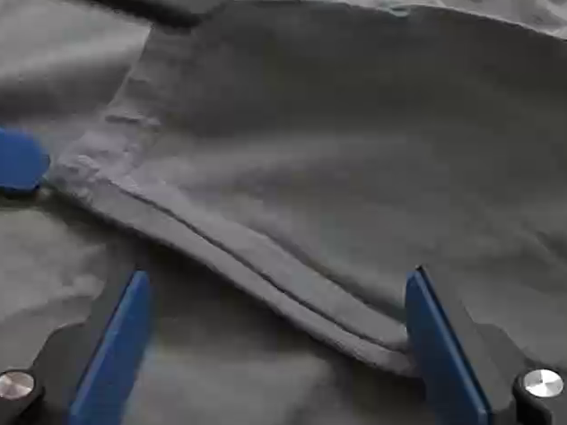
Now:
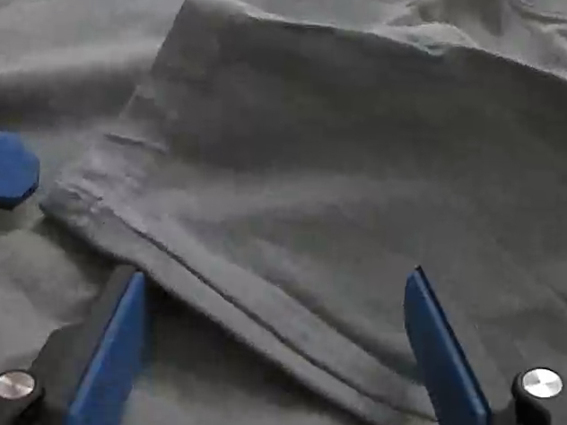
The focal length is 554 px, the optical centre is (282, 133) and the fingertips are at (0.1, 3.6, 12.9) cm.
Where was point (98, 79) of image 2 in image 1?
[94, 66]
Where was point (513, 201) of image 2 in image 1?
[490, 149]
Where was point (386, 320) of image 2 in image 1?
[366, 265]
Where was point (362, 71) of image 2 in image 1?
[338, 41]
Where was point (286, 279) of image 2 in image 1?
[273, 229]
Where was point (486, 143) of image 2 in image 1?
[462, 97]
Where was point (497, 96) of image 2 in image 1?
[473, 53]
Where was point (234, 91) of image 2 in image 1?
[219, 69]
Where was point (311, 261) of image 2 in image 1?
[295, 212]
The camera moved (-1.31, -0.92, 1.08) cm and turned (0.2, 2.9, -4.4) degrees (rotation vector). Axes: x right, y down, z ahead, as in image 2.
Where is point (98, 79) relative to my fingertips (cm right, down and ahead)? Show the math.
Match in image 1: (94, 66)
Lens distortion: small
Without the rotation = (94, 66) rotated by (-0.2, -2.9, 4.4) degrees = (68, 51)
Parallax in x = 68 - 98 = -30 px
Pixels from centre = 68 - 282 = -214 px
Depth = (focal length * move right - pixels from centre * move ahead) / parallax = (554 * (-1.31) - (-214) * 1.08) / (-30) = (-725.74 - (-231.12)) / (-30) = -494.62 / (-30) = 16.5 cm
Right of the camera ~ -5.7 cm
Down from the camera ~ -1.7 cm
From the fingertips = (right, down, depth) - fingertips = (-5.7, -1.7, 16.5) - (0.1, 3.6, 12.9) = (-5.8, -5.3, 3.6) cm
Between the fingers? no
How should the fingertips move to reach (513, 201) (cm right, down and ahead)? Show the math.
Match in image 1: (490, 149)
Lens distortion: too large to triangulate
Estimated depth ~ 14.3 cm
Right of the camera ~ 6.4 cm
Down from the camera ~ 1.9 cm
From the fingertips = (right, down, depth) - fingertips = (6.4, 1.9, 14.3) - (0.1, 3.6, 12.9) = (6.3, -1.7, 1.4) cm
Between the fingers? no
